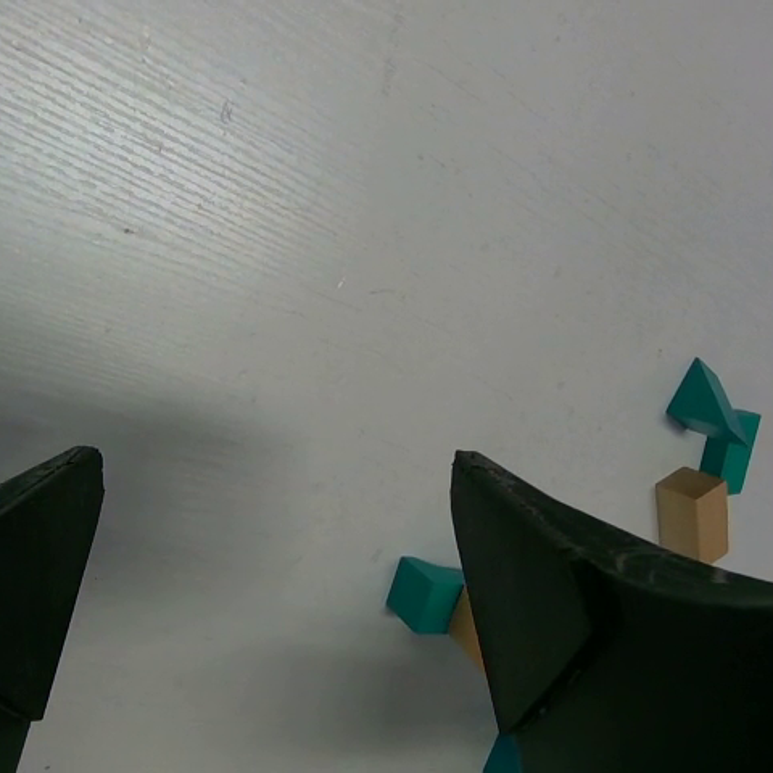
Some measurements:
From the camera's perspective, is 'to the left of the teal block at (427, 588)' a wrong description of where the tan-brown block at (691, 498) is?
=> Yes
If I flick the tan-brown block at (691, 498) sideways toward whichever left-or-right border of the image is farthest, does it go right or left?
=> Left
